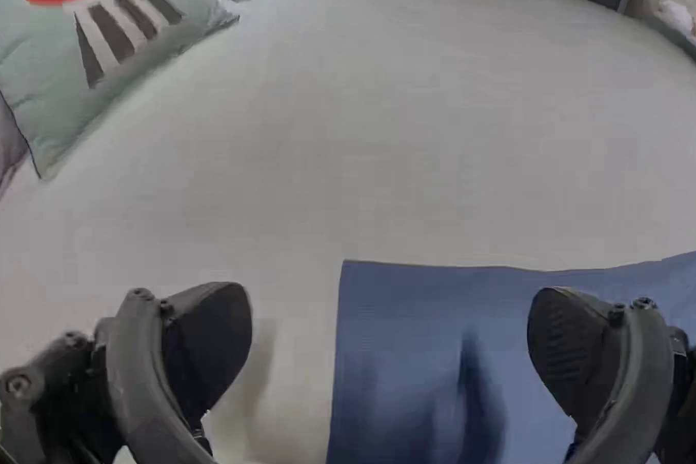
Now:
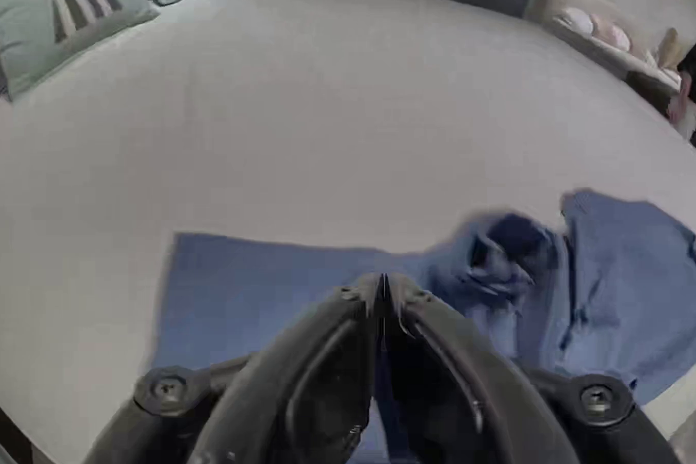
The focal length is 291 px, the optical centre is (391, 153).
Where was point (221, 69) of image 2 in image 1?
[390, 181]
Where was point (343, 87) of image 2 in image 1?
[591, 232]
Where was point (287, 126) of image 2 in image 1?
hidden
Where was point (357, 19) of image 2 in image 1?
[518, 43]
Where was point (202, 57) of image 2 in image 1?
[339, 137]
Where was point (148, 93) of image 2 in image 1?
[266, 245]
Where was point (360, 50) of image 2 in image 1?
[567, 125]
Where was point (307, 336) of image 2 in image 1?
on the gripper
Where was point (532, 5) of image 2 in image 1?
out of view
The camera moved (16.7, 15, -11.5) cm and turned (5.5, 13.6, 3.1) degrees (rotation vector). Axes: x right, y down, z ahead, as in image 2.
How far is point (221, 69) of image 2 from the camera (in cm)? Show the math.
Same point in image 1: (390, 181)
Lens distortion: too large to triangulate
Estimated depth ≈ 32.3 cm
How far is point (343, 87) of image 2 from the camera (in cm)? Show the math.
Same point in image 1: (591, 232)
Lens distortion: too large to triangulate
Estimated depth ≈ 32.9 cm
